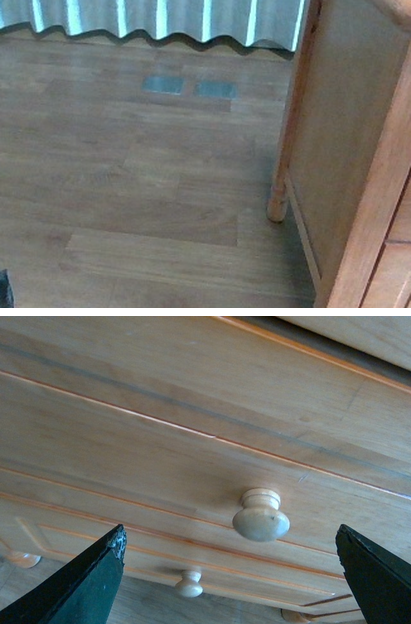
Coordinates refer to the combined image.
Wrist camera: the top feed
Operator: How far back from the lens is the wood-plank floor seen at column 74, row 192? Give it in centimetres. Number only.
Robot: 103.7
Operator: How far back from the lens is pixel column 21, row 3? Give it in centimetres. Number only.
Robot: 189.1
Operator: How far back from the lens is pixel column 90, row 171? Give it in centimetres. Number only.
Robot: 111.3
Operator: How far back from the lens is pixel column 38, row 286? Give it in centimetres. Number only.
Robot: 78.9
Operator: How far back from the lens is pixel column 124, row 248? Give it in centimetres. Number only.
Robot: 89.5
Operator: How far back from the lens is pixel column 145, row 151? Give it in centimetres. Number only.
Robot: 120.9
